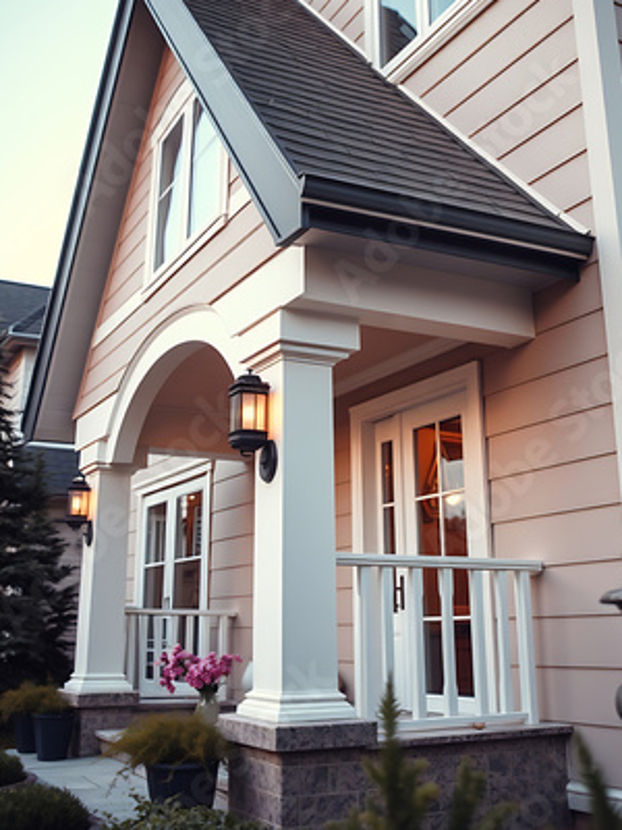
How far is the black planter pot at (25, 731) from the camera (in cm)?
682.6
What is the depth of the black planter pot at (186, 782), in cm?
409.0
